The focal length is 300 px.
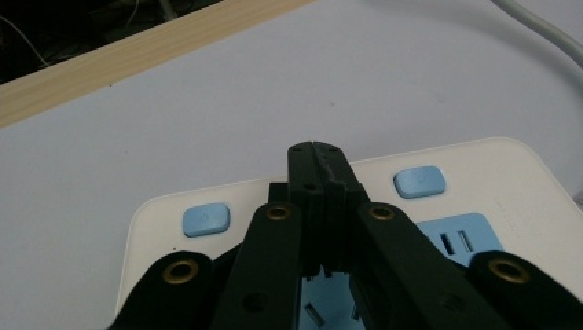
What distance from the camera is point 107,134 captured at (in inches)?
7.55

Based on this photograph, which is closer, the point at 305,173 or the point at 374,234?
the point at 374,234

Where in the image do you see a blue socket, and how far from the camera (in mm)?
(457, 241), 102 mm

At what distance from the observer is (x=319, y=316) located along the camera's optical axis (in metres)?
0.094

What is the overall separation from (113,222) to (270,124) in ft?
0.328

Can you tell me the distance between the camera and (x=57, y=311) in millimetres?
132

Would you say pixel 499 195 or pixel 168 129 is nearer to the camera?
pixel 499 195

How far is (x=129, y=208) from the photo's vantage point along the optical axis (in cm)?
15.8

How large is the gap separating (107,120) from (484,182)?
218 mm

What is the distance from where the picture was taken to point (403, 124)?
0.170 m

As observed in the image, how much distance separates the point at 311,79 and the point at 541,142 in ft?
0.437

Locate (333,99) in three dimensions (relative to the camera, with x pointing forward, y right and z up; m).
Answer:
(0.186, 0.026, 0.041)

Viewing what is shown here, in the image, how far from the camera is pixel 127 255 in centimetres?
11.4

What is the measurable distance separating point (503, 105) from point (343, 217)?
14.9cm

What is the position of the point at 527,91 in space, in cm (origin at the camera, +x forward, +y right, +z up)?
(17.4, 13.8, 4.3)

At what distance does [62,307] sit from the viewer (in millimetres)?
132

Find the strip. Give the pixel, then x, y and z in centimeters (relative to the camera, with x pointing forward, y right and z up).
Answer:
(495, 165), at (11.6, 8.0, 0.0)

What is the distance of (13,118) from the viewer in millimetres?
241

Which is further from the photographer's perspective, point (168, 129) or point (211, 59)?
point (211, 59)
